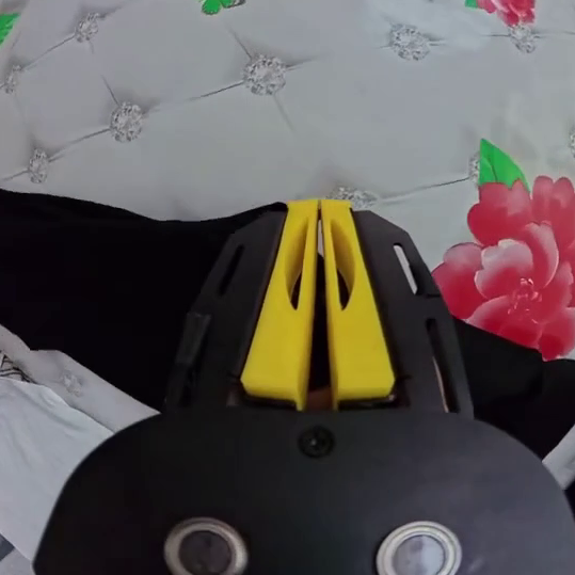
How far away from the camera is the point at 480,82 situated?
0.544ft

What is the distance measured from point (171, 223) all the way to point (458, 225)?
0.727 ft

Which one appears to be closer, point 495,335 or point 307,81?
point 307,81

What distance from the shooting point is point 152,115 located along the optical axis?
0.639 ft

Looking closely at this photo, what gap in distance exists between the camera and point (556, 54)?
0.473 ft

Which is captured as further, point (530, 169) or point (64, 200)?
point (64, 200)

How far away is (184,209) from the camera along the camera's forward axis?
8.49 inches

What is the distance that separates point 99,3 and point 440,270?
392 millimetres

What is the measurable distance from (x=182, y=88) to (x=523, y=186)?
288 mm

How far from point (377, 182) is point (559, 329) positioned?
238mm

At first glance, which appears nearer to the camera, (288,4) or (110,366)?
(288,4)

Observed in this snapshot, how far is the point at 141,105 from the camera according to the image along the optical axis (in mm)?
192

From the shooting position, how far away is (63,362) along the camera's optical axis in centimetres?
27.5

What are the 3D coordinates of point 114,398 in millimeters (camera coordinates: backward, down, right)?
(-277, 122, -175)

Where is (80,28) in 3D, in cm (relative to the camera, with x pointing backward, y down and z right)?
(-17.1, -22.6, -20.7)

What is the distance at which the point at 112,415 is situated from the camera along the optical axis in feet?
0.943

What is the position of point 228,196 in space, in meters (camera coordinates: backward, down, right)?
(-0.210, -0.065, -0.044)

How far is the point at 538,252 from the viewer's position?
203 mm

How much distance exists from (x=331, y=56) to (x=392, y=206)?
0.122 meters

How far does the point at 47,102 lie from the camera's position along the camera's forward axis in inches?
7.72

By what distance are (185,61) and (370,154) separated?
0.163 metres
